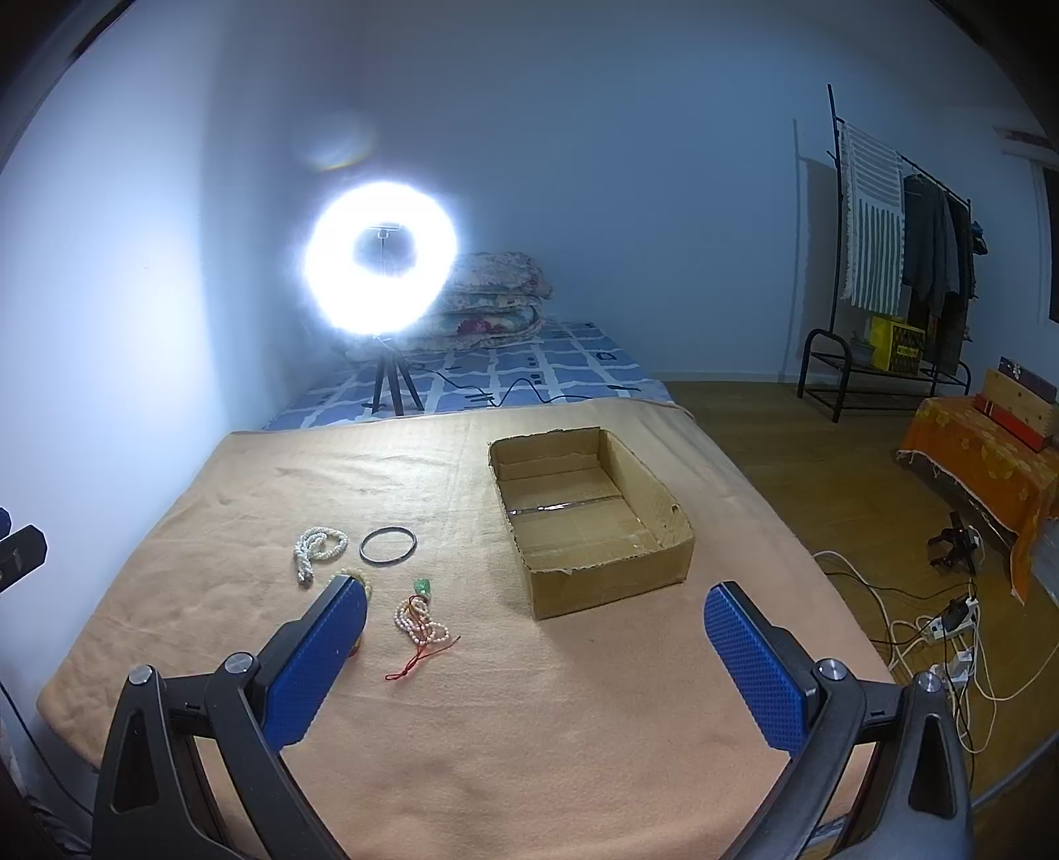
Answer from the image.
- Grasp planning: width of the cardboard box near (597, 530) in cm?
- Approximately 18.6 centimetres
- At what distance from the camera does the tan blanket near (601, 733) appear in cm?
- Approximately 25.9 centimetres
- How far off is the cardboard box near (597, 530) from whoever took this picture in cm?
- Approximately 46.9 centimetres
